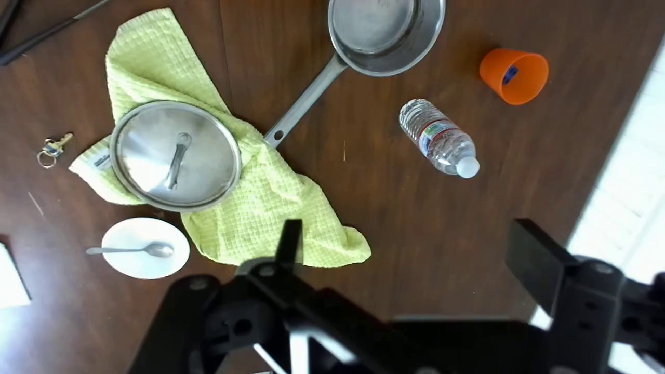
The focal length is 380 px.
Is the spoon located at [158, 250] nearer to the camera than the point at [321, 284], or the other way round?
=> spoon located at [158, 250]
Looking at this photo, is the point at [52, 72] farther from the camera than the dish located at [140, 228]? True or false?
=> False.
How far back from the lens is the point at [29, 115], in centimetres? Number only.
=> 53.9
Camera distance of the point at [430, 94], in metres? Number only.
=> 0.651
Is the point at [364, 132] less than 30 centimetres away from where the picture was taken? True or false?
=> False.
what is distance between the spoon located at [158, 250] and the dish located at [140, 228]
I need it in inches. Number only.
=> 2.4
